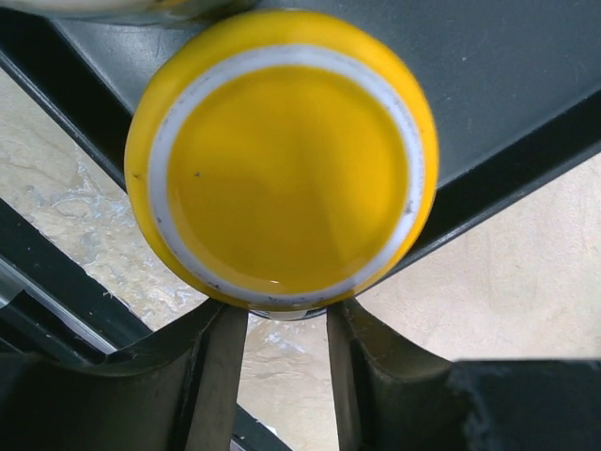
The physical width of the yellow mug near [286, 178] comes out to 8 cm.
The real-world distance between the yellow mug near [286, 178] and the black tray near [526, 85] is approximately 15 cm.
